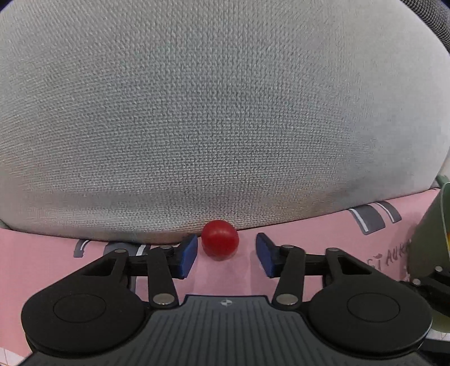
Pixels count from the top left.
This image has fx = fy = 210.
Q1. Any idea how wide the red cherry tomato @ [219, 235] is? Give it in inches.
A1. Probably around 1.2 inches.

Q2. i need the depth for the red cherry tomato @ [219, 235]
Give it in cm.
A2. About 15.7 centimeters.

